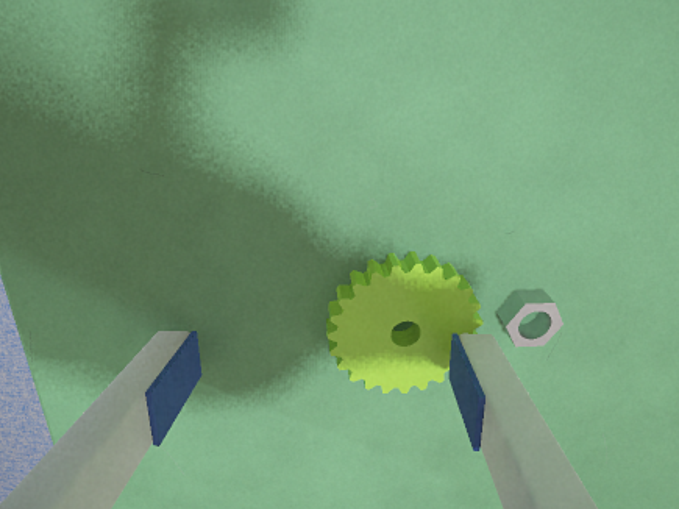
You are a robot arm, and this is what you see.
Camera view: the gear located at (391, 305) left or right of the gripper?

Right

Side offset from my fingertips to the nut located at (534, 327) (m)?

0.068 m to the right

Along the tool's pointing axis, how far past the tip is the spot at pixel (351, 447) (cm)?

Approx. 1.7 cm

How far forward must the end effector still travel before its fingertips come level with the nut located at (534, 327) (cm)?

Approx. 1.1 cm

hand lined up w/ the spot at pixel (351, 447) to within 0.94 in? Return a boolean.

False

